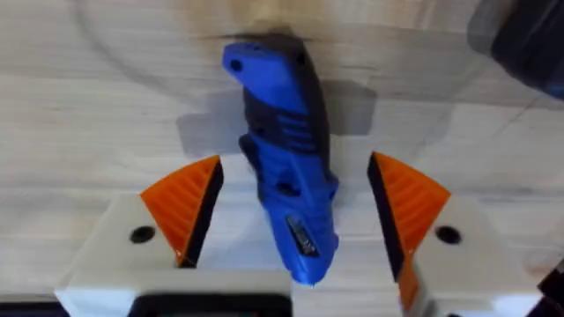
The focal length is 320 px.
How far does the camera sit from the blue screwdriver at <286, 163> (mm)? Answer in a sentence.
The depth of the blue screwdriver at <286, 163> is 200 mm.
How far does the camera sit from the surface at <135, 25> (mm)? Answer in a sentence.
The depth of the surface at <135, 25> is 184 mm.
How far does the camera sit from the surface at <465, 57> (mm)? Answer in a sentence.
The depth of the surface at <465, 57> is 212 mm.
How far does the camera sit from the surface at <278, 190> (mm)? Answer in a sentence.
The depth of the surface at <278, 190> is 212 mm.
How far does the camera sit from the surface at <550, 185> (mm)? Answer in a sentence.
The depth of the surface at <550, 185> is 287 mm.
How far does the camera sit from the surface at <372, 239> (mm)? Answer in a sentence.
The depth of the surface at <372, 239> is 308 mm.
